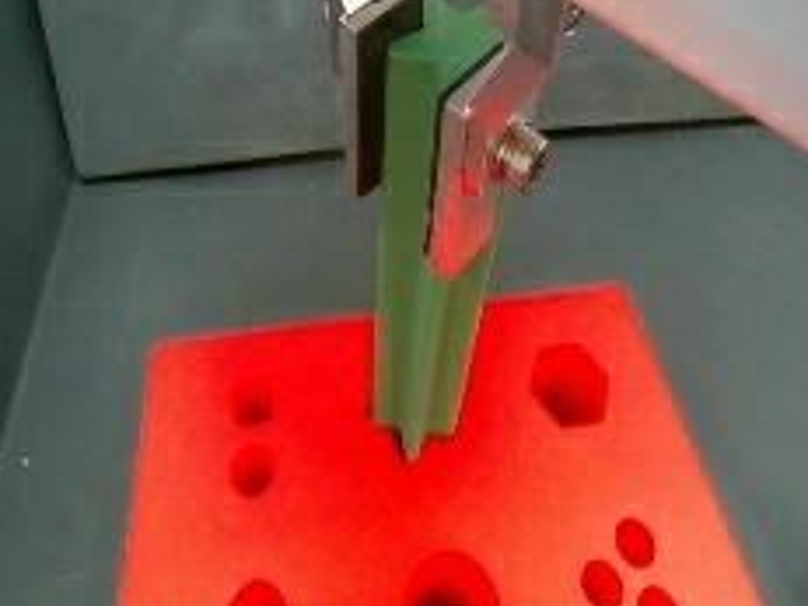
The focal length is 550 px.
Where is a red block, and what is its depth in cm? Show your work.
Pixel: (575, 530)
Opposite edges: (131, 523), (725, 523)
Apparent size = 725 - 131 = 594 px
Actual size ~ 23.0 cm
Depth = focal length * actual size / apparent size = 550 * 23.0 / 594 = 21.3 cm
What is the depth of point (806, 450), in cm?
28.4
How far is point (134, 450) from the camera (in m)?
0.282
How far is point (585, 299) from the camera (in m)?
0.270
